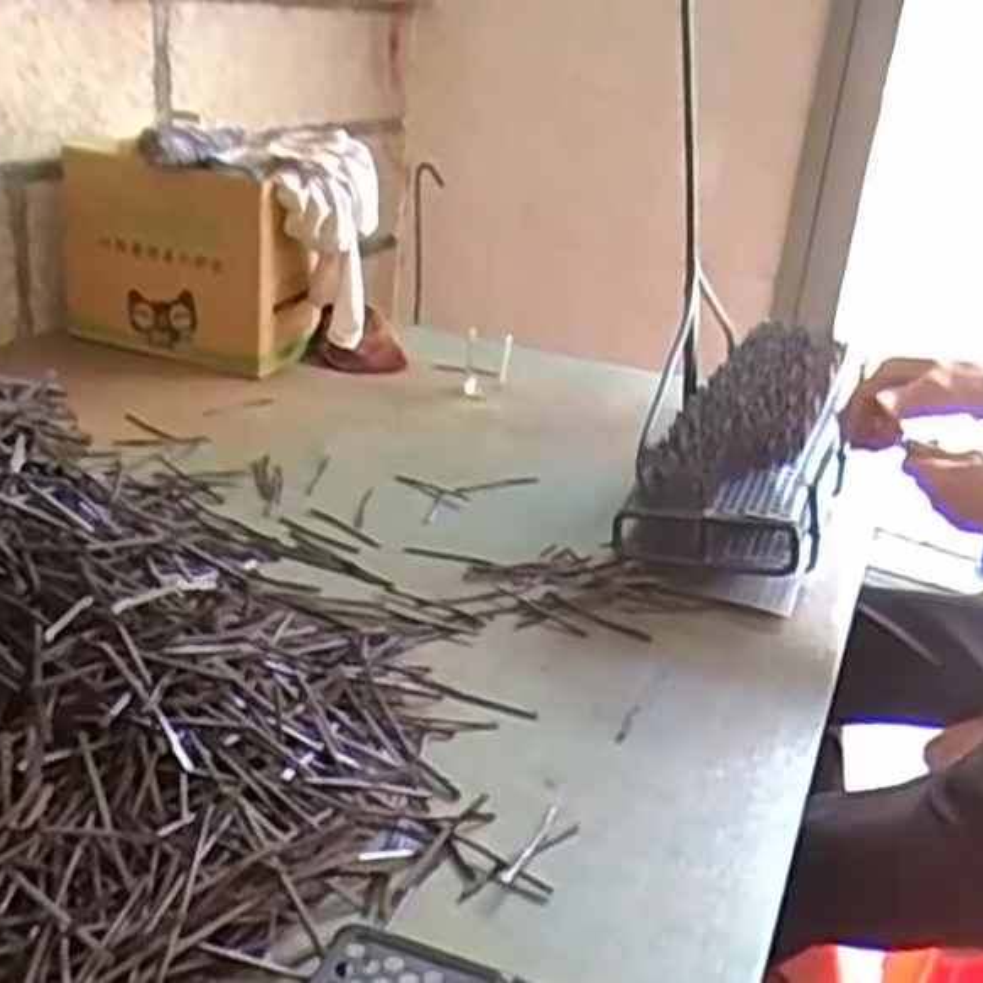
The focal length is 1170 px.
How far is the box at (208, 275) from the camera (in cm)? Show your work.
Edge pixels: (63, 260), (313, 260)
Real span ≈ 31.6 cm
Span in the image = 313 - 63 = 250 px
Depth = focal length × real span / span in the image = 1170 × 31.6 / 250 = 147.9 cm
